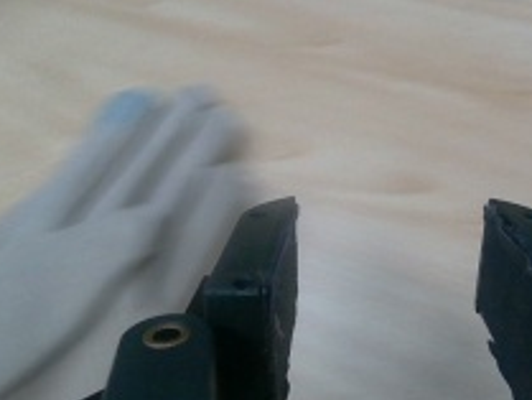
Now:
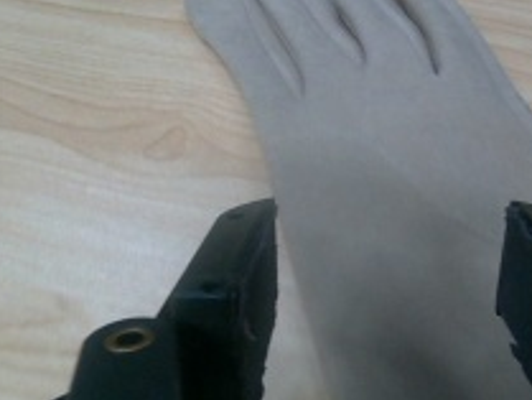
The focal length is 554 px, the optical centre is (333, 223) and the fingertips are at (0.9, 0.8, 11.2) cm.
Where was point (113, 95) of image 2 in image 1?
[507, 69]
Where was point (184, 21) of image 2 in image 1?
out of view
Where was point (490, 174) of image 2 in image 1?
out of view
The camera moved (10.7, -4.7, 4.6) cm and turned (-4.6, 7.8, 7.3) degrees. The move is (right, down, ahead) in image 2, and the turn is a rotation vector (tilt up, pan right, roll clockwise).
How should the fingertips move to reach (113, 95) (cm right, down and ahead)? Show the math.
Same point in image 1: (507, 69)
Lens distortion: small
Corrected for the turn = (507, 69) rotated by (4.6, -7.8, -7.3) degrees = (407, 9)
Disparity in x = 407 − 113 = 294 px
Pixels from centre = 407 − 333 = 74 px
Depth = (focal length × move right − pixels from centre × move ahead) ÷ disparity = (554 × 10.7 − 74 × 4.6) ÷ 294 = (5927.8 − 340.4) ÷ 294 = 5587.4 ÷ 294 = 19.0 cm
Right of the camera = (x − centre x) × depth ÷ focal length = (113 − 333) × 19.0 ÷ 554 = -7.5 cm
Down from the camera = (y − centre y) × depth ÷ focal length = (95 − 223) × 19.0 ÷ 554 = -4.4 cm
Offset = (right, down, depth) − fingertips = (-7.5, -4.4, 19.0) − (0.9, 0.8, 11.2) = (-8.4, -5.2, 7.8) cm
Is that point where the fingertips would close? no
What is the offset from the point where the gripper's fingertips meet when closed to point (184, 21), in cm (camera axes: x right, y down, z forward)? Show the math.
Same point in image 1: out of view, so can't triangulate
Depth ≈ 20.5 cm
Right of the camera = (x − centre x) × depth ÷ focal length = (184 − 333) × 20.5 ÷ 554 = -5.5 cm
Down from the camera = (y − centre y) × depth ÷ focal length = (21 − 223) × 20.5 ÷ 554 = -7.5 cm
Offset = (right, down, depth) − fingertips = (-5.5, -7.5, 20.5) − (0.9, 0.8, 11.2) = (-6.4, -8.3, 9.3) cm
Is that point where the fingertips would close? no
